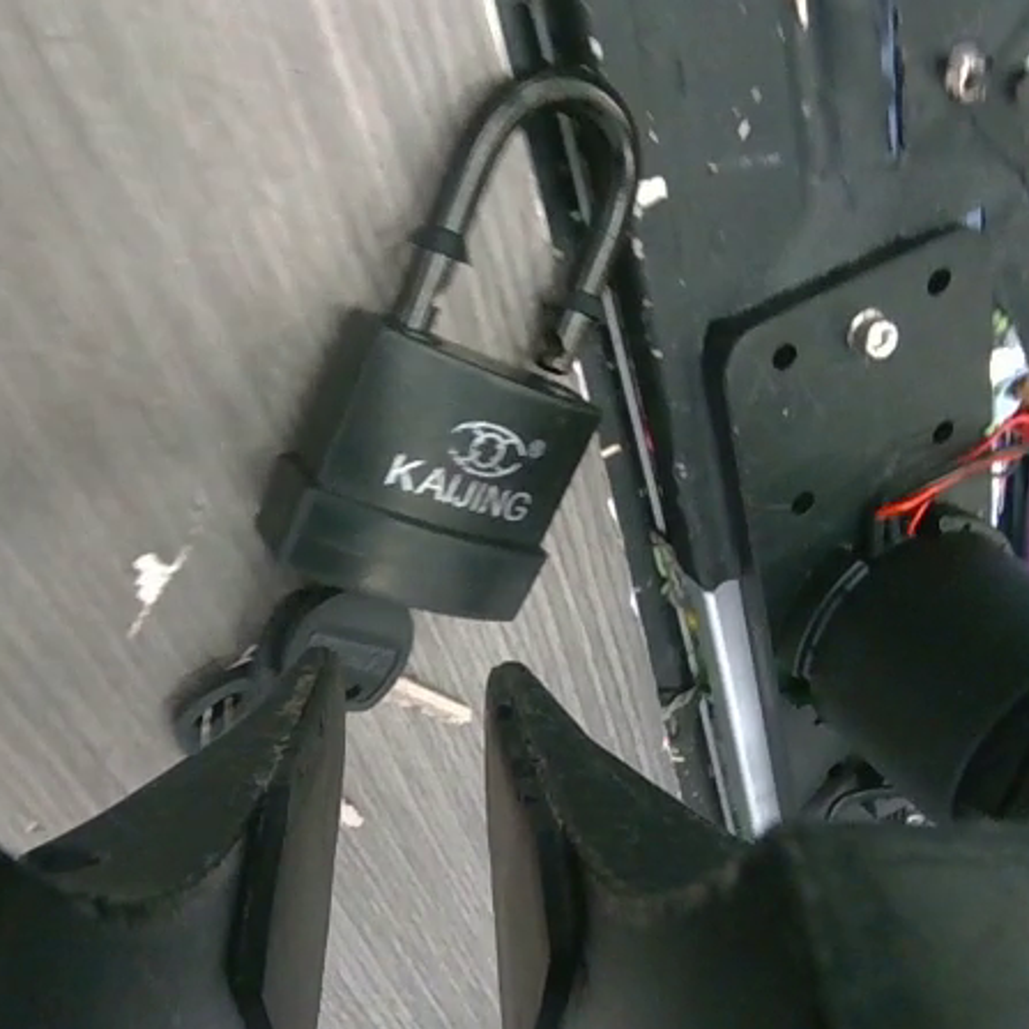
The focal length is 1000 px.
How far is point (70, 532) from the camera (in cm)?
19.2
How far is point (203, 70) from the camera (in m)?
0.16
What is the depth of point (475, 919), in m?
0.29
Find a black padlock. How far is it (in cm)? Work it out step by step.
Pixel: (420, 477)
Endpoints: (370, 592), (616, 100)
Span in pixels = √((616 - 370)² + (592 - 100)²) = 550 px
True span ≈ 10.2 cm
Depth = focal length · true span / span in pixels = 1000 · 10.2 / 550 = 18.5 cm
